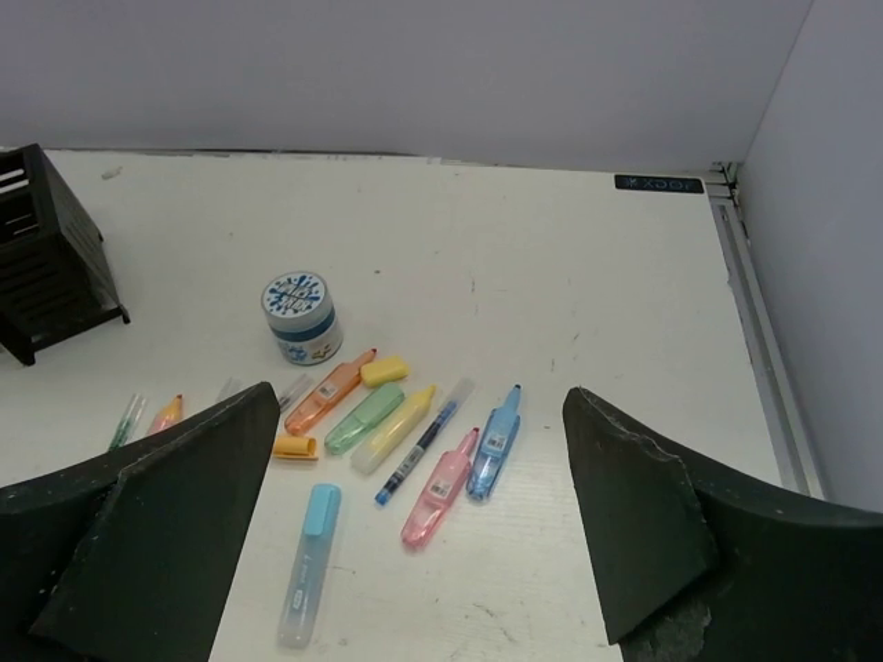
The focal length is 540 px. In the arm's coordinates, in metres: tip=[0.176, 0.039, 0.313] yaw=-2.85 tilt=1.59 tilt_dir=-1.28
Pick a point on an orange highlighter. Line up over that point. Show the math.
Orange highlighter: pixel (345, 378)
Where the gripper would land: (463, 640)
Error right in the image ≈ -0.107 m
Error up in the image ≈ 0.220 m
Image right, in the arm's axes = (cos(yaw), sin(yaw)) = (cos(-2.85), sin(-2.85)) = (-0.958, -0.287)
Image up, in the arm's axes = (-sin(yaw), cos(yaw)) = (0.287, -0.958)
Move = error right · image right + error up · image up = -0.107 · (-0.958, -0.287) + 0.220 · (0.287, -0.958) = (0.166, -0.180) m
Goal = tip + move = (0.176, 0.039) + (0.166, -0.180) = (0.342, -0.141) m
Length of the move = √(0.166² + (-0.180)²) = 0.245 m
Lined up before moving (within 0.02 m)? 0.245 ≥ 0.02, so no
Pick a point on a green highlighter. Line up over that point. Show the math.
Green highlighter: pixel (381, 403)
Where the gripper would land: (463, 640)
Error right in the image ≈ -0.071 m
Error up in the image ≈ 0.191 m
Image right, in the arm's axes = (cos(yaw), sin(yaw)) = (cos(-2.85), sin(-2.85)) = (-0.958, -0.287)
Image up, in the arm's axes = (-sin(yaw), cos(yaw)) = (0.287, -0.958)
Move = error right · image right + error up · image up = -0.071 · (-0.958, -0.287) + 0.191 · (0.287, -0.958) = (0.123, -0.163) m
Goal = tip + move = (0.176, 0.039) + (0.123, -0.163) = (0.299, -0.124) m
Length of the move = √(0.123² + (-0.163)²) = 0.204 m
Lined up before moving (within 0.02 m)? 0.204 ≥ 0.02, so no
